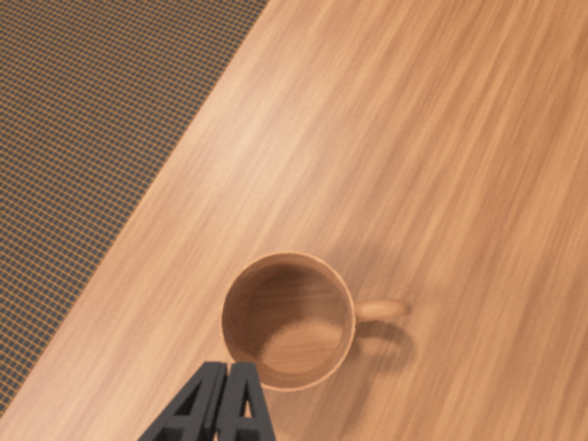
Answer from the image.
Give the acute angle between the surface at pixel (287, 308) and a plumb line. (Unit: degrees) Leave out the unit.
90
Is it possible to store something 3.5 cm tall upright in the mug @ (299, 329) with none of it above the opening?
Yes
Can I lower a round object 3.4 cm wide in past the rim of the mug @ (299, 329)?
Yes
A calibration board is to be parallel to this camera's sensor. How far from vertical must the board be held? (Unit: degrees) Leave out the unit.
74
